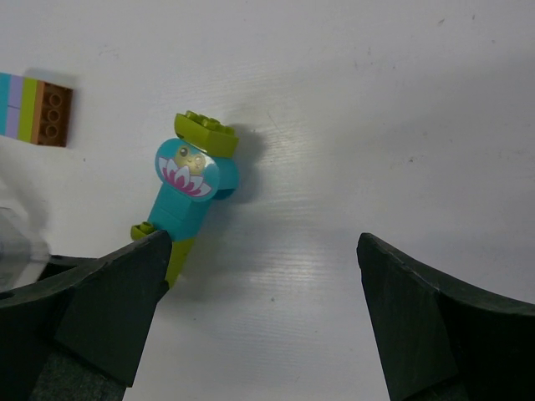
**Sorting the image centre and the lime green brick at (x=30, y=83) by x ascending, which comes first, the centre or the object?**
the object

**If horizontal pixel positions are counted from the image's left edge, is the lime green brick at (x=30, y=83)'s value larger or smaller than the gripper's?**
smaller

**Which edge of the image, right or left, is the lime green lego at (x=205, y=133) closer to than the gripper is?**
left

